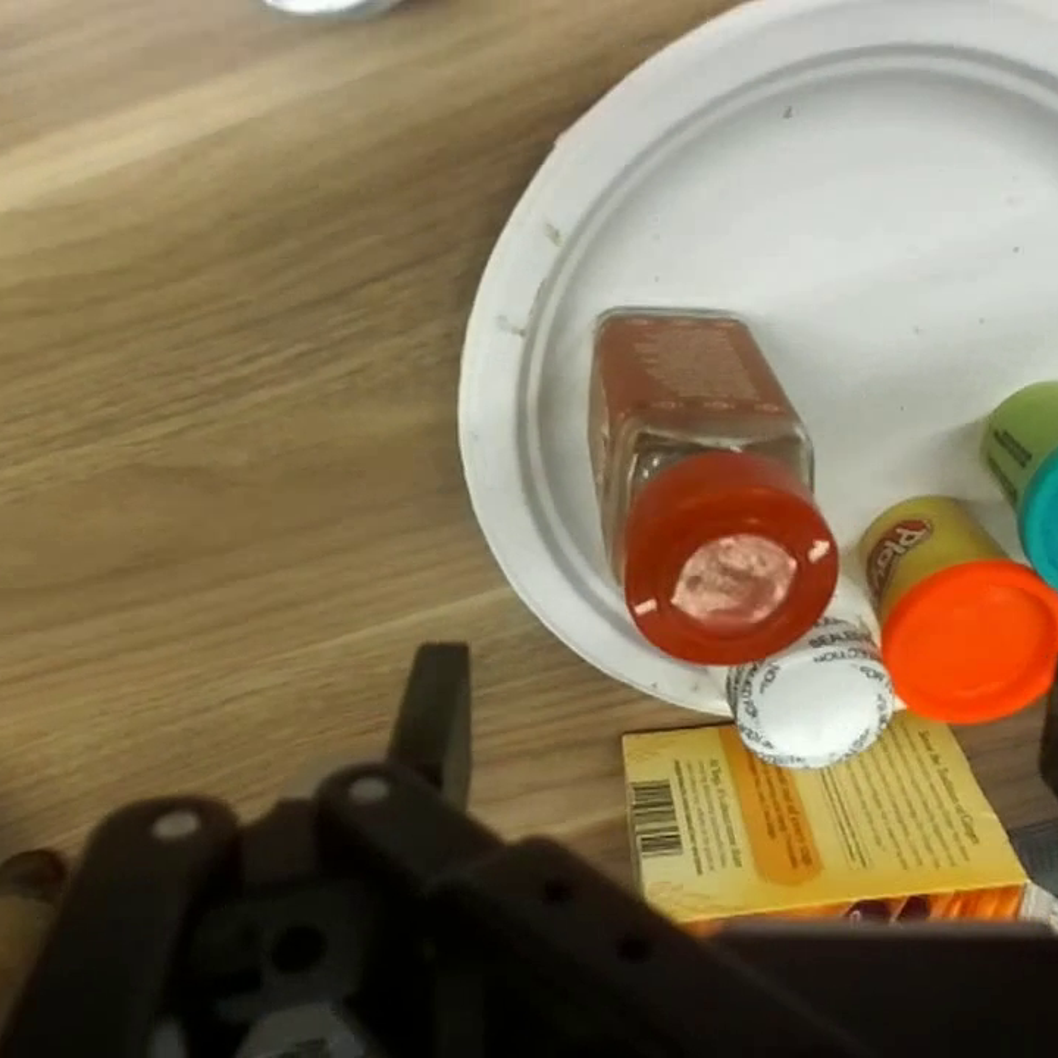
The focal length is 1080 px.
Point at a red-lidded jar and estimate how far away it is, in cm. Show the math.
Position in the image: (720, 541)
Opposite edges: (601, 505), (811, 455)
Size in pixels = √((811 - 601)² + (505 - 455)²) = 216 px
Real size ≈ 4.6 cm
Distance = focal length · real size / size in pixels = 1080 · 4.6 / 216 = 23.0 cm
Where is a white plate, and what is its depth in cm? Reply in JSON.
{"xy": [923, 178], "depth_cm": 28.1}
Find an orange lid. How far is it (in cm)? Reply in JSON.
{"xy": [974, 634], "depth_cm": 29.4}
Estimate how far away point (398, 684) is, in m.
0.363
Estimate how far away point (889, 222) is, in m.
0.286
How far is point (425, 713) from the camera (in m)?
0.133
